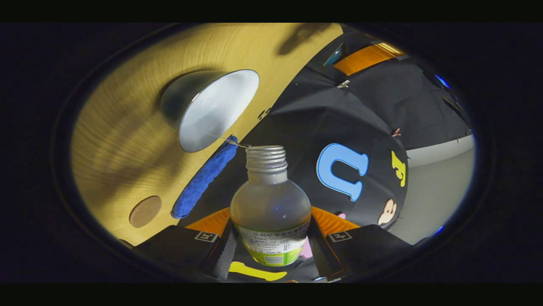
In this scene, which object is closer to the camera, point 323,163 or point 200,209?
point 200,209

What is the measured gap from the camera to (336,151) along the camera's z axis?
564 millimetres

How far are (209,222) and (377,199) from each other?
0.819 m

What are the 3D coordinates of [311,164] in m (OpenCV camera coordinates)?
(0.167, 0.039, 0.566)

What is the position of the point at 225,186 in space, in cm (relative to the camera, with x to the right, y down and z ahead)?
(-18.9, 13.6, 50.2)

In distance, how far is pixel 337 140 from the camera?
0.564m

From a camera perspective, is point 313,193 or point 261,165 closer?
point 261,165

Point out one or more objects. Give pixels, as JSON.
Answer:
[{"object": "water bottle", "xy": [270, 210]}]

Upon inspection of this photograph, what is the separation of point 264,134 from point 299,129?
16.5 centimetres

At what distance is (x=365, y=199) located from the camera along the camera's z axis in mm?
551

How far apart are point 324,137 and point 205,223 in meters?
0.589

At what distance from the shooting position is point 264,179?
0.309ft

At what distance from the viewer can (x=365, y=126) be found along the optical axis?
20.35 inches

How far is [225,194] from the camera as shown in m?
0.491

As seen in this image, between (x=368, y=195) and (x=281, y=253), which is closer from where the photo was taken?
(x=281, y=253)

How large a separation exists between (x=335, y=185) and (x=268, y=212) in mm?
550

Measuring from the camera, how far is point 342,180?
55.4cm
